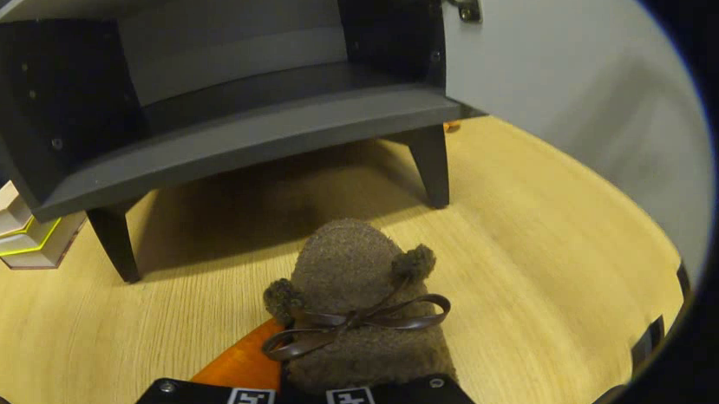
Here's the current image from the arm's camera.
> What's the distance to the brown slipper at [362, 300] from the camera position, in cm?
That's 12.8 cm.
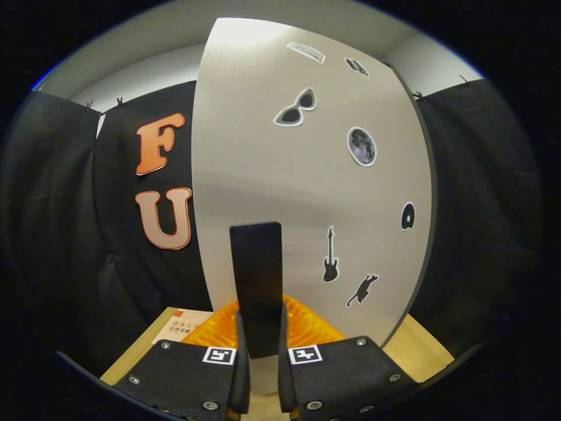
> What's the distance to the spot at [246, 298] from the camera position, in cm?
That's 12.3 cm.
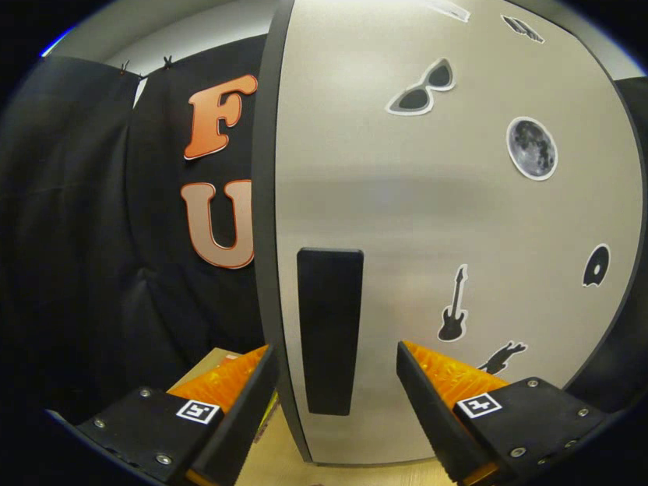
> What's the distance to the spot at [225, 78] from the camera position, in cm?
That's 61.7 cm.
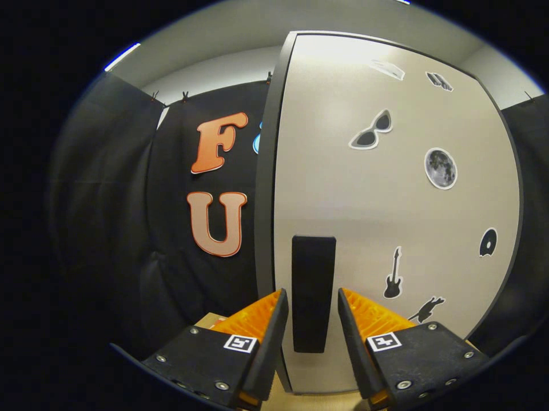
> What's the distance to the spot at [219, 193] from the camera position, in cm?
That's 76.4 cm.
